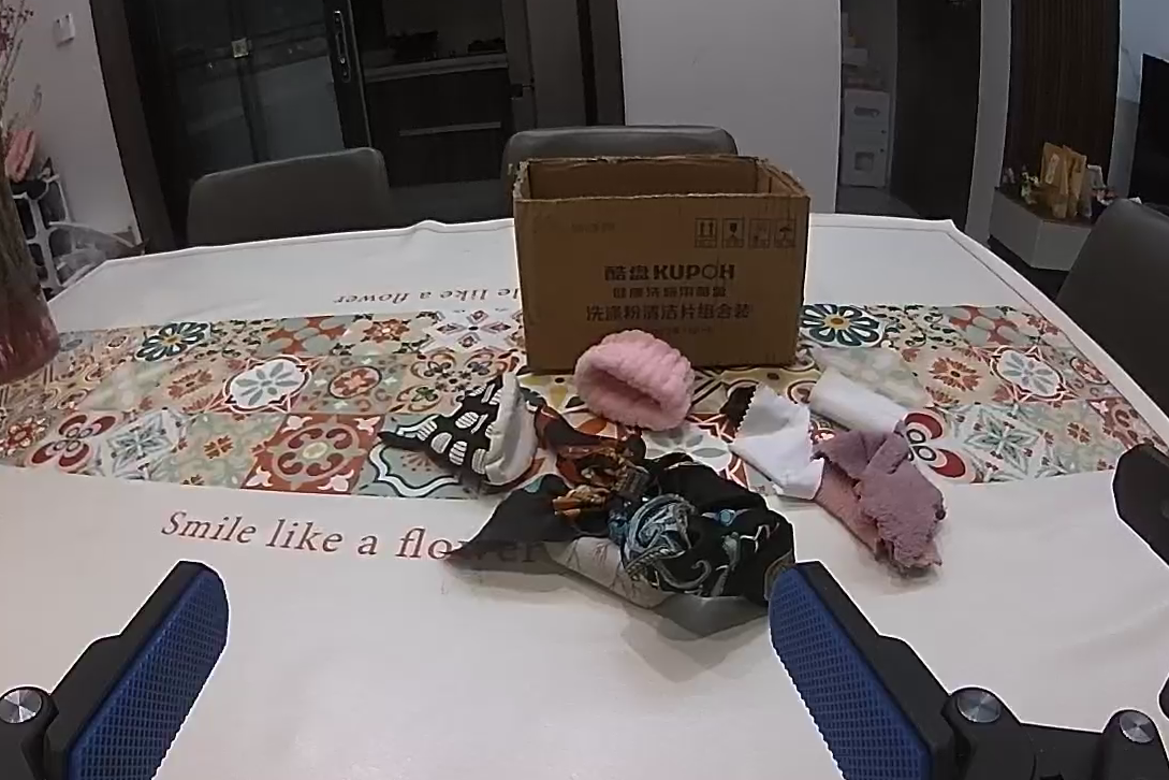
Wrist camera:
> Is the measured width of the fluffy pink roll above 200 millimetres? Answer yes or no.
No.
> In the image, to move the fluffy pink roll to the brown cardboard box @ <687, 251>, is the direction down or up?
Up.
